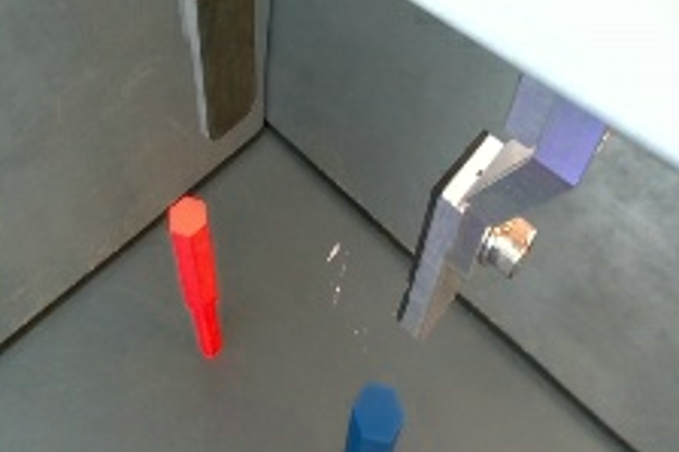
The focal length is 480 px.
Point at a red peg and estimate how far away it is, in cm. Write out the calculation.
Location: (198, 277)
Edge pixels: (184, 198), (209, 357)
Size in pixels = √((209 - 184)² + (357 - 198)²) = 161 px
Real size ≈ 10.0 cm
Distance = focal length · real size / size in pixels = 480 · 10.0 / 161 = 29.8 cm
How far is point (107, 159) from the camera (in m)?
0.362
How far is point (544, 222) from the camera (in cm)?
32.1
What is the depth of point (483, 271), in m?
0.341
